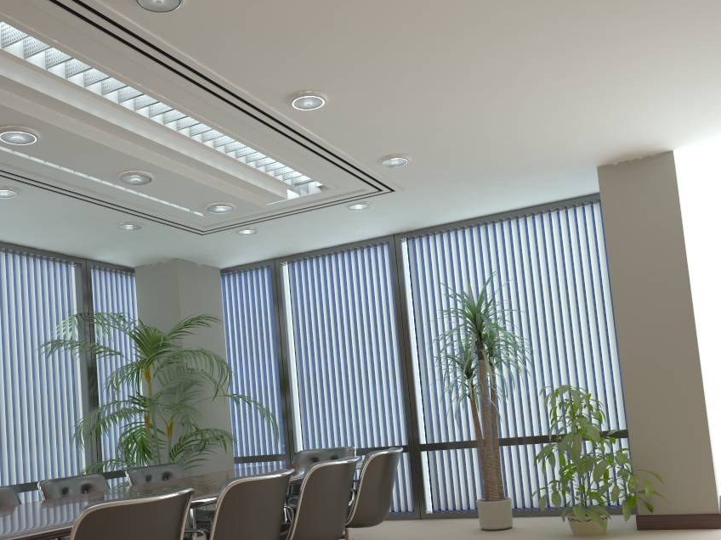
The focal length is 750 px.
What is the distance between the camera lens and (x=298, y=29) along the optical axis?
387cm

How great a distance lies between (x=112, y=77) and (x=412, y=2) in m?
1.65

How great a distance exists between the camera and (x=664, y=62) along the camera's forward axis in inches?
182

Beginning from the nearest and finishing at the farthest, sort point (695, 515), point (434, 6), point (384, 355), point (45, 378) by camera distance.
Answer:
point (434, 6) < point (695, 515) < point (45, 378) < point (384, 355)

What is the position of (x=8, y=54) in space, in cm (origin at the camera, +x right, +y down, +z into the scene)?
(-174, -106, 386)

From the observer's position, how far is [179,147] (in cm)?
505

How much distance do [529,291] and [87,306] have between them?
4.58 meters

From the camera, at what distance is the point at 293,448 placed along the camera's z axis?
832 centimetres

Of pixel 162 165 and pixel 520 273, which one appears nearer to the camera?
pixel 162 165

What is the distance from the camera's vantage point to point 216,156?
542cm

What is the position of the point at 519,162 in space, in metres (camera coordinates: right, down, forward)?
(1.29, -0.86, 6.19)

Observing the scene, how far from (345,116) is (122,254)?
3.92 m

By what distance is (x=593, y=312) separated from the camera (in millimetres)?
7223

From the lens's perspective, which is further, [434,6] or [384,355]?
[384,355]

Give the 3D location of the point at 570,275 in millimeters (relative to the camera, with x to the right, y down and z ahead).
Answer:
(2059, 58, 7374)

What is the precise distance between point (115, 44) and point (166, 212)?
2941 mm

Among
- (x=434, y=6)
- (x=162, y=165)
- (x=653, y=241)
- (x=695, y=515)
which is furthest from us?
(x=653, y=241)

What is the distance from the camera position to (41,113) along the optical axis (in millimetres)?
4188

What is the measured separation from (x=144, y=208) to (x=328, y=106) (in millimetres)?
2393

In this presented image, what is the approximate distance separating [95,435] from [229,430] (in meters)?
1.57

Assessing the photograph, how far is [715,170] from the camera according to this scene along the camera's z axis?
689 centimetres

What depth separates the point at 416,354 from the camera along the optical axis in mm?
8004

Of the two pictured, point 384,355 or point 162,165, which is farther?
point 384,355
